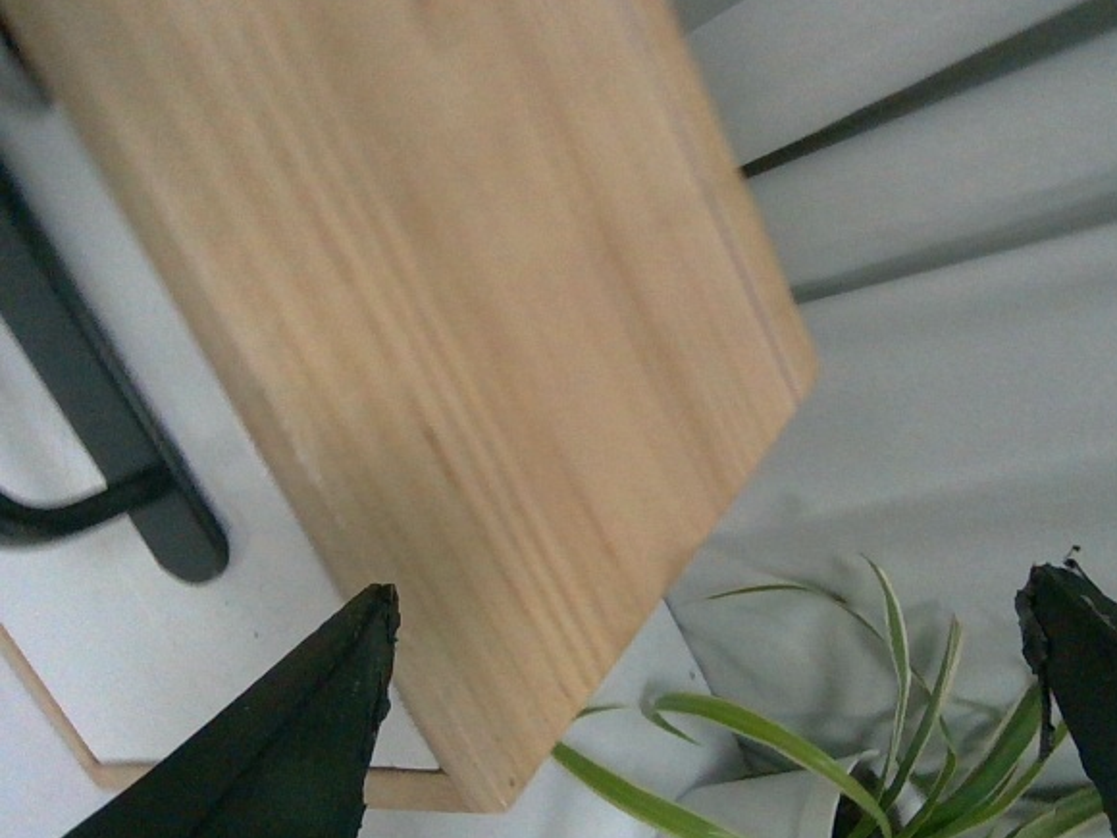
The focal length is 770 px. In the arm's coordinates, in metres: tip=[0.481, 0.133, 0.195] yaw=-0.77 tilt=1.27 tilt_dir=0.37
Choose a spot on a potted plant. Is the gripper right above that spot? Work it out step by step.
Potted plant: pixel (861, 813)
Where the gripper would land: (382, 648)
Offset right in the picture ≈ 0.385 m
Offset up in the picture ≈ -0.007 m
Picture right, in the arm's axes = (cos(yaw), sin(yaw)) = (cos(-0.77), sin(-0.77)) = (0.718, -0.696)
Picture up, in the arm's axes = (-sin(yaw), cos(yaw)) = (0.696, 0.718)
Move = offset right × picture right + offset up × picture up = 0.385 × (0.718, -0.696) + (-0.007) × (0.696, 0.718) = (0.272, -0.273) m
New position = tip + move = (0.481, 0.133) + (0.272, -0.273) = (0.753, -0.140) m
Distance to move = √(0.272² + (-0.273)²) = 0.385 m
Lined up (within 0.02 m)? 0.385 ≥ 0.02, so no
